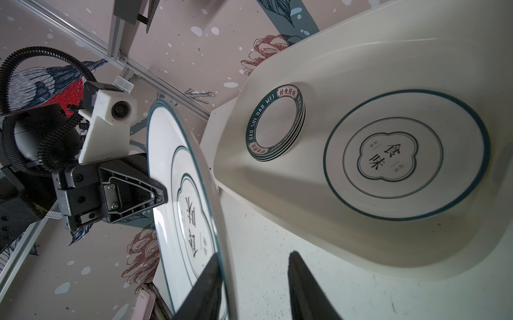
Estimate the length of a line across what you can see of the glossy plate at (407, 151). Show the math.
Actual size ≈ 18.1 cm
Opposite edges: (400, 90), (413, 219)
Apparent size = √((413 − 400)² + (219 − 90)²) = 130 px
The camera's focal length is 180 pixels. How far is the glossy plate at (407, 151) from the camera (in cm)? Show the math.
Depth = focal length × actual size ÷ apparent size = 180 × 18.1 ÷ 130 = 25.1 cm
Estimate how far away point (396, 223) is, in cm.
22.6
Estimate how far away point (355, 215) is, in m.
0.264
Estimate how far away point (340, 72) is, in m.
0.372
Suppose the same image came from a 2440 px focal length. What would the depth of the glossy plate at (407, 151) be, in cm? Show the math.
Depth = focal length × actual size ÷ apparent size = 2440 × 18.1 ÷ 130 = 339.7 cm
